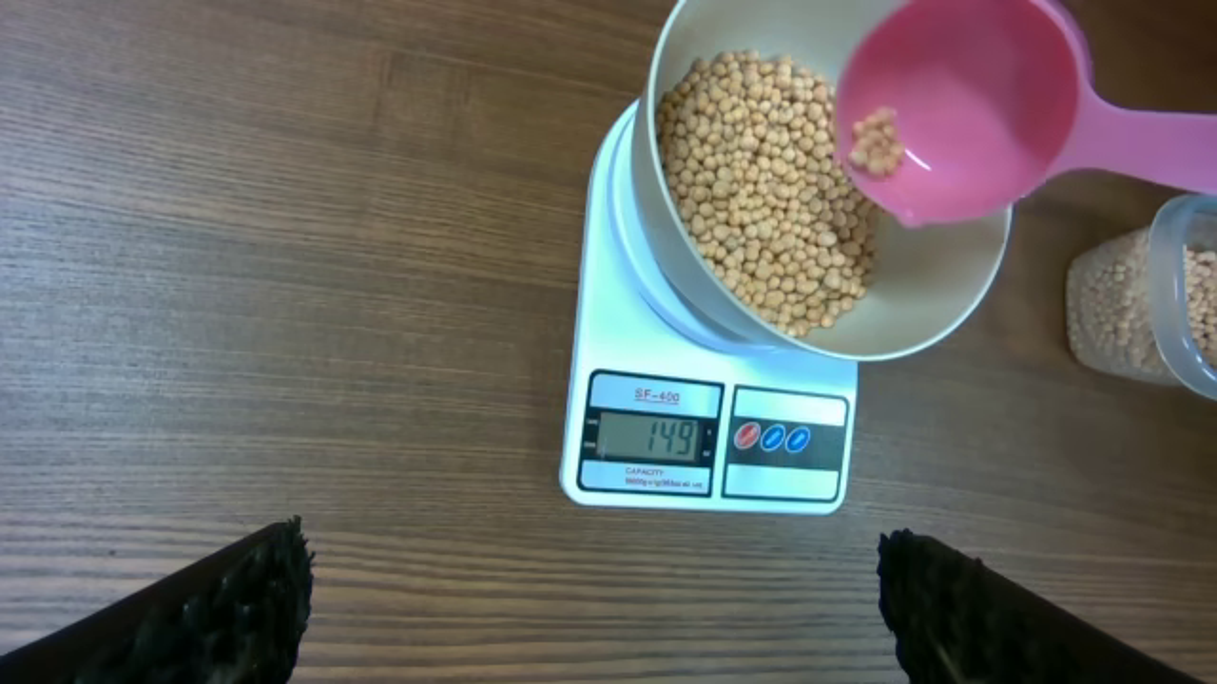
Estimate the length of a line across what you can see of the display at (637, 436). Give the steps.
Actual size ≈ 4.8 cm
Opposite edges: (600, 434), (699, 440)
Apparent size = sqrt((699 - 600)^2 + (440 - 434)^2) = 99 px
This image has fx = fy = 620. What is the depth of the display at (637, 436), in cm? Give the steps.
Depth = focal length * actual size / apparent size = 620 * 4.8 / 99 = 30.1 cm
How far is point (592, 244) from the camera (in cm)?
28.7
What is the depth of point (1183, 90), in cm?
47.4
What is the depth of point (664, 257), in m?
0.238
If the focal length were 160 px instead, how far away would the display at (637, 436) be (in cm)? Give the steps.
Depth = focal length * actual size / apparent size = 160 * 4.8 / 99 = 7.8 cm
